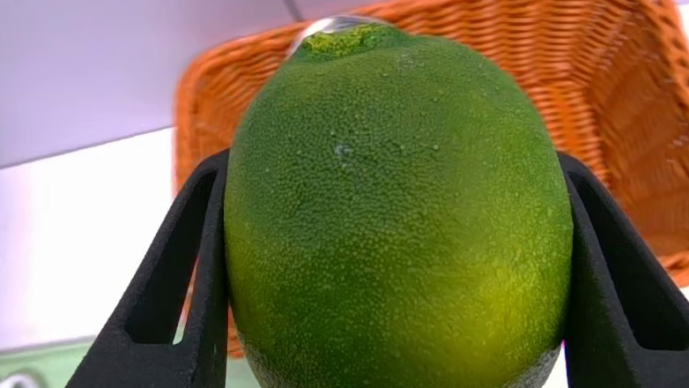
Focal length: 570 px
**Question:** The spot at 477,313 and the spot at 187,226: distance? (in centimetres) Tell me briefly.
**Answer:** Straight-line distance, the spot at 477,313 to the spot at 187,226: 5.4cm.

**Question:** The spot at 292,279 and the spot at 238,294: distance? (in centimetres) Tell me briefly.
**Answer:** Straight-line distance, the spot at 292,279 to the spot at 238,294: 1.5cm.

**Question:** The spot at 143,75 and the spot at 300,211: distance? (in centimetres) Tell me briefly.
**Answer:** Straight-line distance, the spot at 143,75 to the spot at 300,211: 35.3cm.

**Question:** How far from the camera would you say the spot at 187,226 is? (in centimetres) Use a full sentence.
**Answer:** From the viewpoint of this photo, the spot at 187,226 is 10.6cm away.

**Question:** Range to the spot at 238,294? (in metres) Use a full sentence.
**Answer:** Seen from the camera, the spot at 238,294 lies at a depth of 0.097m.

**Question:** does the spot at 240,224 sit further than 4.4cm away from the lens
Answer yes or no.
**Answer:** yes

